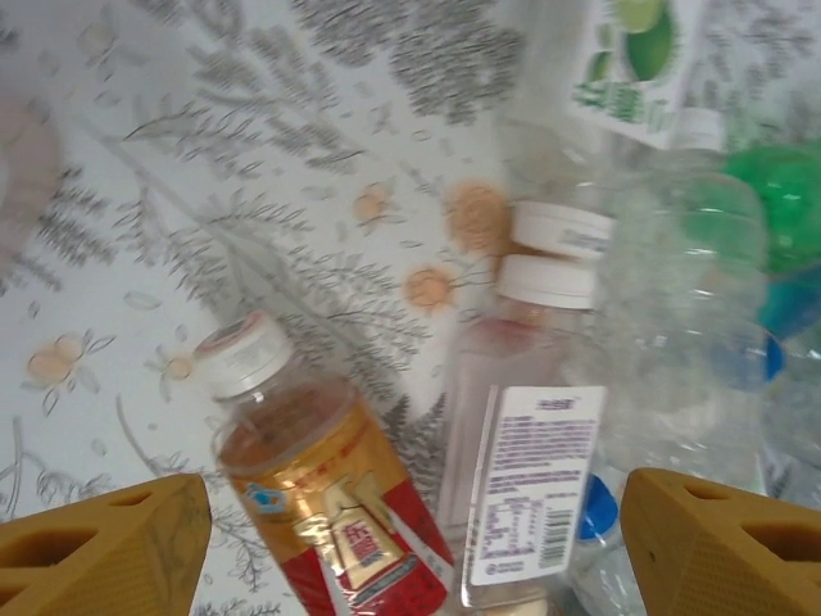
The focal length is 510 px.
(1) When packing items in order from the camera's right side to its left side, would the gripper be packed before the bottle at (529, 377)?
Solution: no
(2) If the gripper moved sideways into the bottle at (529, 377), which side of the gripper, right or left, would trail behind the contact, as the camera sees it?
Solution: left
